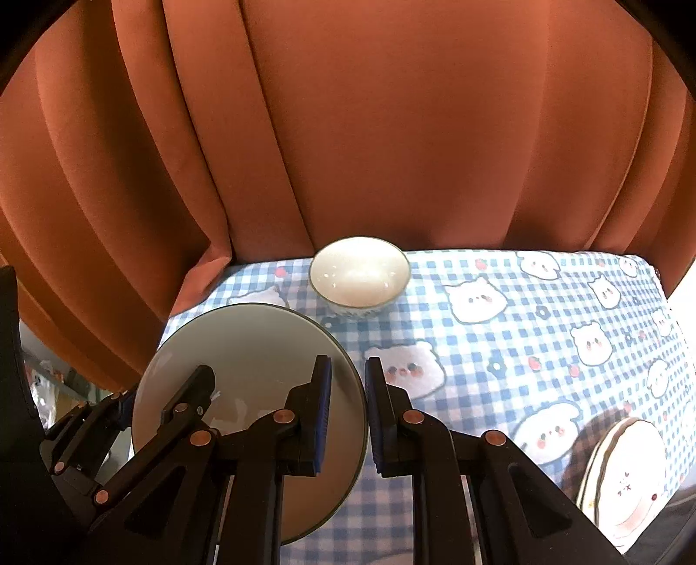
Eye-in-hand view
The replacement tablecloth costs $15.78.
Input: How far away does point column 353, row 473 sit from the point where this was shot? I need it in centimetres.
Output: Along the camera's viewing axis, point column 353, row 473 is 9.3 cm out.
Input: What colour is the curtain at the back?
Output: Reddish-brown
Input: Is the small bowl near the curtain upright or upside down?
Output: Upright
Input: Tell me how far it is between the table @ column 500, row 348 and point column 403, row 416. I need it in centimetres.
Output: The distance from the table @ column 500, row 348 to point column 403, row 416 is 30.8 cm.
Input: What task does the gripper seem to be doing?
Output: Handling a large round dish
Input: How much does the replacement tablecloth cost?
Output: $15.78
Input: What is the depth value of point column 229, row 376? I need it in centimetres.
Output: The camera is separated from point column 229, row 376 by 14.7 cm.
